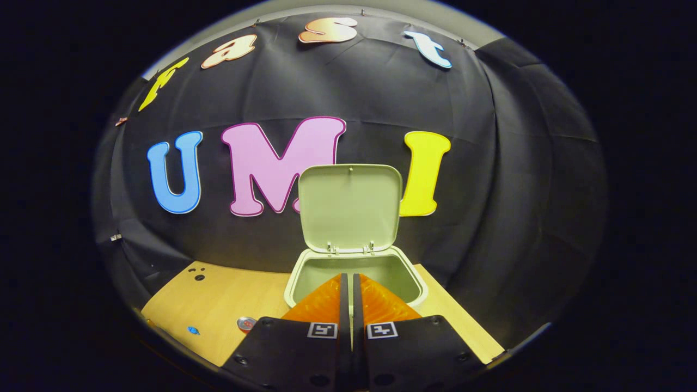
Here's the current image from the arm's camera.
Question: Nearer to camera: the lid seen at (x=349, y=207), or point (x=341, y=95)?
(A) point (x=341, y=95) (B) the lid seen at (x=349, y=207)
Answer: B

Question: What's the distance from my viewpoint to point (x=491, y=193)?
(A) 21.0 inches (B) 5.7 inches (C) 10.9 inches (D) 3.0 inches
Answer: A

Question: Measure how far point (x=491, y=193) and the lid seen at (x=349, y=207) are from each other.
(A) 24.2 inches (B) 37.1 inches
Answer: A

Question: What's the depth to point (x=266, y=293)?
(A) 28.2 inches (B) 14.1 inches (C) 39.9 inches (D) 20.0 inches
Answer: D

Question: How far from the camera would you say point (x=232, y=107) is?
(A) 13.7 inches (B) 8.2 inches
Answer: A

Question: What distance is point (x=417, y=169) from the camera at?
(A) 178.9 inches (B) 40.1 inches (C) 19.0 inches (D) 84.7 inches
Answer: C

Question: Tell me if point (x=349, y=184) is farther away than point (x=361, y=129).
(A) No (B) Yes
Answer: A

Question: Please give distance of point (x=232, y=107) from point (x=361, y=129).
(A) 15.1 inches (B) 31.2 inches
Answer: A

